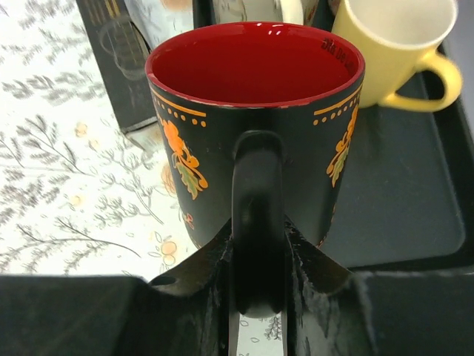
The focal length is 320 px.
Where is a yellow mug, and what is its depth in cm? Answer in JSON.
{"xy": [397, 30], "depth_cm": 23.3}
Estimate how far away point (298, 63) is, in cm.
19.4
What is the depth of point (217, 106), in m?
0.12
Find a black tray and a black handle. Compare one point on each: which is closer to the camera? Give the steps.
Black tray: pixel (415, 222), depth: about 28.6 cm
Black handle: pixel (258, 220), depth: about 9.9 cm
Comparison: 9.9 < 28.6
Answer: black handle
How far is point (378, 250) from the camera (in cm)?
27.8
